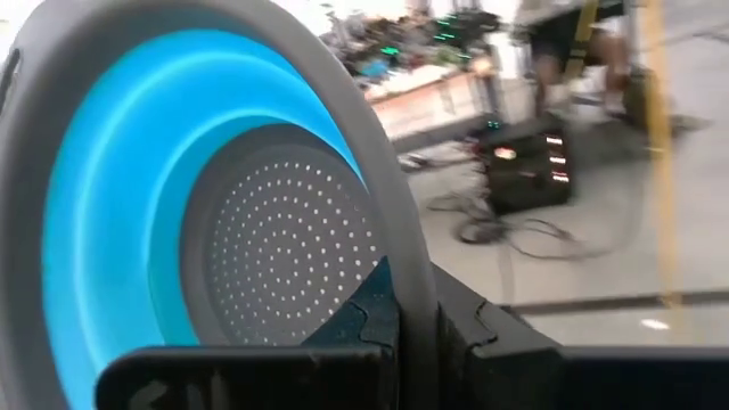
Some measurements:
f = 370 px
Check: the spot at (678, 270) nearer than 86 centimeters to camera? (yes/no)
no
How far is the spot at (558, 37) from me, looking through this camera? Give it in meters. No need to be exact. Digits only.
2.27
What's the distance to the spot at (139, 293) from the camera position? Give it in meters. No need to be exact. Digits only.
0.17
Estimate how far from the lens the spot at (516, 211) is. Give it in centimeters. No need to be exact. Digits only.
224
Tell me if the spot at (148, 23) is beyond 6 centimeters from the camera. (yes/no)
yes
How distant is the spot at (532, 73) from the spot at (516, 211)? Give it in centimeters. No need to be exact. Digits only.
93
